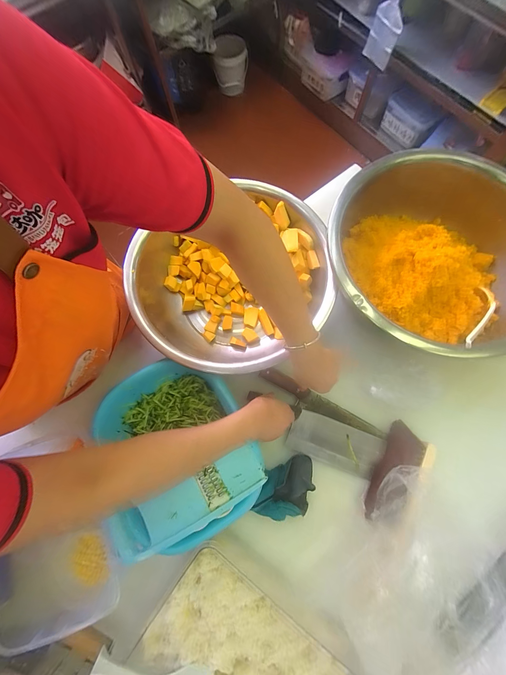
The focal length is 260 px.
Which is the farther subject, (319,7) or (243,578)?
(319,7)

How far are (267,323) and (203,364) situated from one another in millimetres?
207

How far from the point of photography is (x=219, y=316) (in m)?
0.643

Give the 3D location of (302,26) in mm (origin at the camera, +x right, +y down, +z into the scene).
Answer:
(282, -1752, 1446)

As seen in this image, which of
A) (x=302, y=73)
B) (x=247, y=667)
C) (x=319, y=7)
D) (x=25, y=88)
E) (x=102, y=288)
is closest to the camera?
(x=25, y=88)

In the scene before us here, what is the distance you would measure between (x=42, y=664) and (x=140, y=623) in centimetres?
15.1

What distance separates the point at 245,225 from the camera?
1.010 ft

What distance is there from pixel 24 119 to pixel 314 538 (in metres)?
0.698

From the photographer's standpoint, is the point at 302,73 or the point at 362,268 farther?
the point at 302,73

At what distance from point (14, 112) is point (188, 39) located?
176.0cm

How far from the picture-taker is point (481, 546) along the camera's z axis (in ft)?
1.595

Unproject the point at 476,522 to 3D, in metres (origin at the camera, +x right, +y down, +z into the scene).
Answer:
(0.439, 0.364, 0.503)

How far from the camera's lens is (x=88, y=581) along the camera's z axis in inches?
18.77

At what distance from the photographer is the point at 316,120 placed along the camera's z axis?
1.793m

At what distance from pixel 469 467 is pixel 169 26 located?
6.929ft

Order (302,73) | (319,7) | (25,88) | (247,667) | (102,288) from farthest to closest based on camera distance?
1. (302,73)
2. (319,7)
3. (247,667)
4. (102,288)
5. (25,88)

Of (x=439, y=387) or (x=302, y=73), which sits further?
(x=302, y=73)

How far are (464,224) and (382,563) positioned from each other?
0.909m

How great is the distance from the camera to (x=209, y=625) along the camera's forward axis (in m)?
0.422

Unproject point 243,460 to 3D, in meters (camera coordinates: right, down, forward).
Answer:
(-0.018, 0.220, 0.459)

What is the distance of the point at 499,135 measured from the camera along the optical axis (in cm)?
123.1

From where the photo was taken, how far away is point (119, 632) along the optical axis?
0.470 metres

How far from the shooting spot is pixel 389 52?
127.1 cm
